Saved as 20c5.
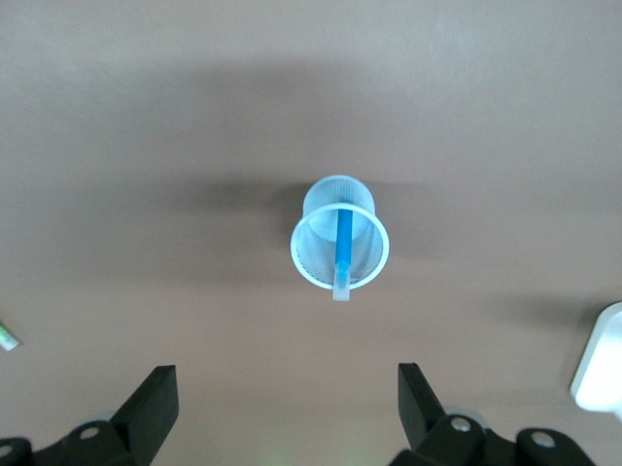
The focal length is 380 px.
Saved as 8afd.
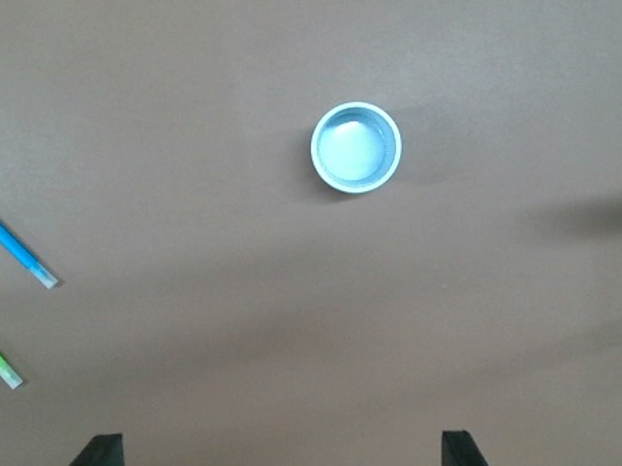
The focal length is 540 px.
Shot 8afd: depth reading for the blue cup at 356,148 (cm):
62.7
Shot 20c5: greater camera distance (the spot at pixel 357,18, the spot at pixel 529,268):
spot at pixel 529,268
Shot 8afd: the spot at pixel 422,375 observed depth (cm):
67.1
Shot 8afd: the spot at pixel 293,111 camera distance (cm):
63.5
